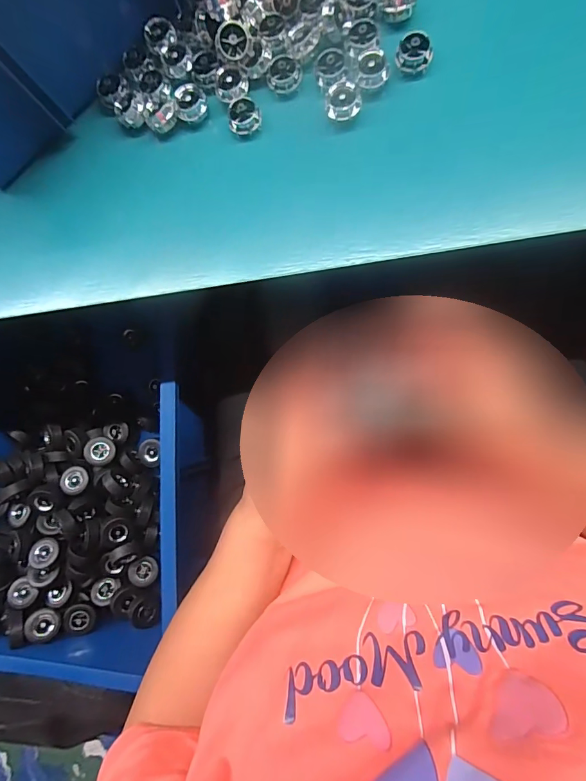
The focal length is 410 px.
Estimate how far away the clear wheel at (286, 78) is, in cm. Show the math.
Opposite edges: (283, 54), (283, 96)
True size: about 3.1 cm
Size in pixels = 96 - 54 = 42 px
Depth = focal length * true size / size in pixels = 410 * 3.1 / 42 = 30.3 cm
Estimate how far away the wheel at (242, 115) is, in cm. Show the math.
Opposite edges: (244, 96), (244, 138)
True size: about 3.1 cm
Size in pixels = 138 - 96 = 42 px
Depth = focal length * true size / size in pixels = 410 * 3.1 / 42 = 30.3 cm
